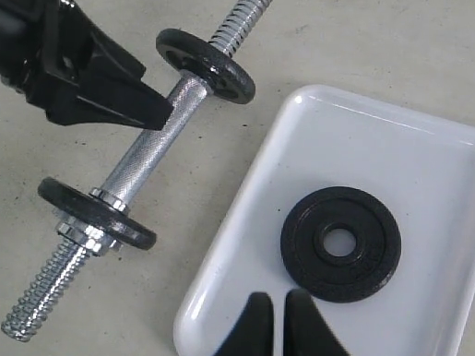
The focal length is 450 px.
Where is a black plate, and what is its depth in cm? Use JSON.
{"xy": [369, 253], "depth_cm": 35.0}
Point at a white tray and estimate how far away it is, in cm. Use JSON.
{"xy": [401, 156], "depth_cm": 39.3}
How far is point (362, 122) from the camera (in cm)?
41.1
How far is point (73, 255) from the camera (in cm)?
30.0
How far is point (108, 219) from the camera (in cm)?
29.8
